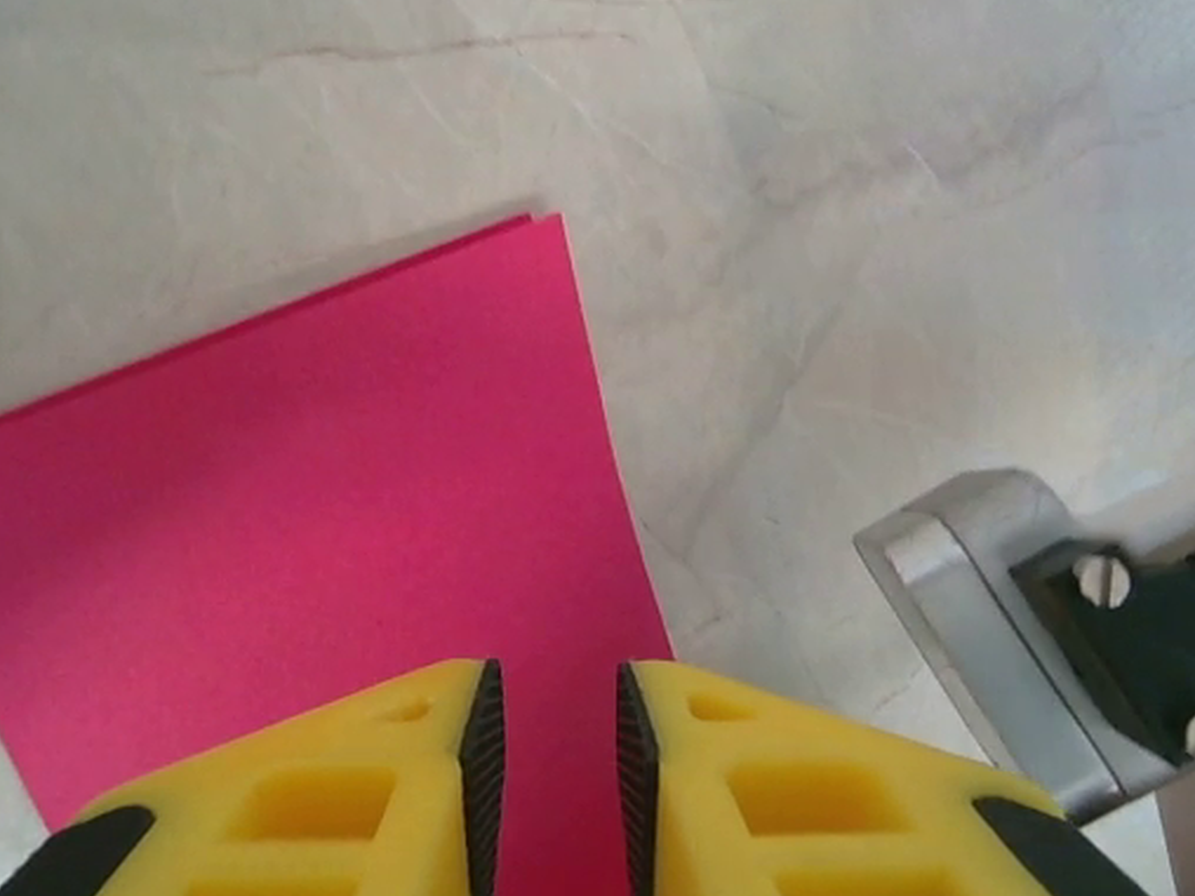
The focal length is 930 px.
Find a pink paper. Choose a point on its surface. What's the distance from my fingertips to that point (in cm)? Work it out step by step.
Where the fingertips would meet: pixel (559, 709), depth ≈ 9.3 cm
Pink paper: pixel (358, 487), depth ≈ 13.3 cm
Ahead = object depth - fingertip depth = 13.3 - 9.3 = 4.0 cm
Right of the fingertips ≈ -2.9 cm
Down from the fingertips ≈ -1.7 cm
Distance = sqrt(ahead^2 + right^2 + down^2) = sqrt(4.0^2 + (-2.9)^2 + (-1.7)^2) = 5.2 cm
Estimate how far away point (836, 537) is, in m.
0.202
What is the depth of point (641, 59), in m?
0.160
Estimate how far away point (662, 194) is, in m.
0.165
